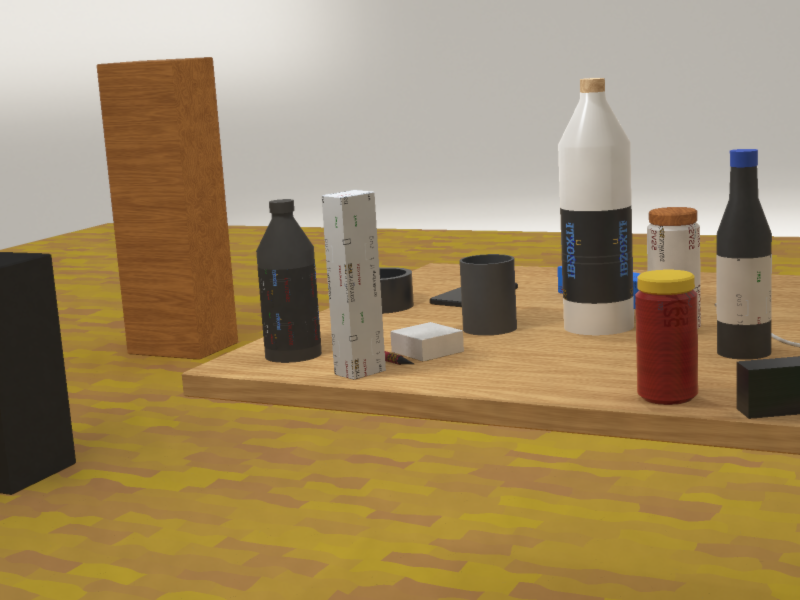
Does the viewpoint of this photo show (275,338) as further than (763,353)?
Yes

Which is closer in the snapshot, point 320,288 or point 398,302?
point 398,302

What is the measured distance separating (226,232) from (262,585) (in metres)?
2.101

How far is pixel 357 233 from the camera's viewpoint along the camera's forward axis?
1.403 metres

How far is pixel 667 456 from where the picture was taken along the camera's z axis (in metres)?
3.112

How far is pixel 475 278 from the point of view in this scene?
1580 millimetres

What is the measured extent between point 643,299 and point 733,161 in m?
0.239

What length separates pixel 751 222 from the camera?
1.385 metres

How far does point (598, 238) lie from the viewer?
153.3cm

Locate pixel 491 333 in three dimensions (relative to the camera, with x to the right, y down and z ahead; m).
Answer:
(0.115, 0.042, 1.591)

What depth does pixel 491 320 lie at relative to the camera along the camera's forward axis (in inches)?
62.48

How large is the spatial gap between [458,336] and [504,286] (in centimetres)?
11.3

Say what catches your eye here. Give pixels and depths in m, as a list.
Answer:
- bottle (596, 217): 1.528 m
- mug (488, 294): 1.580 m

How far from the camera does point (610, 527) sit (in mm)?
2702

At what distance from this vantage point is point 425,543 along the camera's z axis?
2.677 meters

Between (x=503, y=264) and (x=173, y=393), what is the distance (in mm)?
2522

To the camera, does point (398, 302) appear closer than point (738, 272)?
No

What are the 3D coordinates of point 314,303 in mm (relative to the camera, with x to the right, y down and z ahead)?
(-103, 4, 1523)
